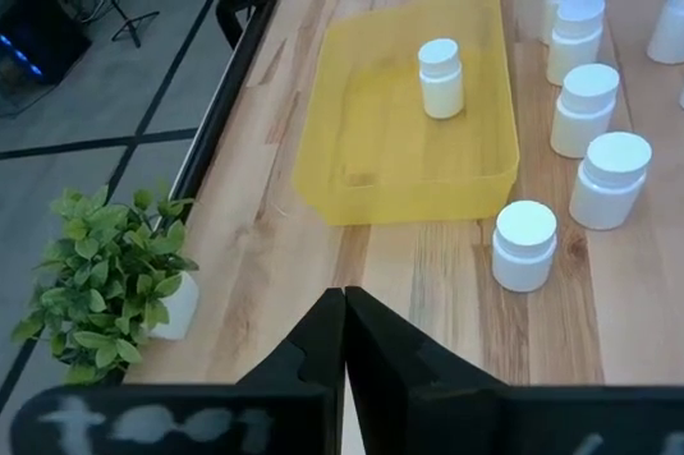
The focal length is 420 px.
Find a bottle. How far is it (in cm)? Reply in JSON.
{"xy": [611, 171], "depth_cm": 27.0}
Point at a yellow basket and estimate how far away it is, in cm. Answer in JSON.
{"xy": [396, 166], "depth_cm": 42.4}
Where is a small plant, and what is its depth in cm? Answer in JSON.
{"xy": [115, 266], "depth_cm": 32.4}
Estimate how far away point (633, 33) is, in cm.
40.7
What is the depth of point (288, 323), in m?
0.373
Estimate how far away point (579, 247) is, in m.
0.320
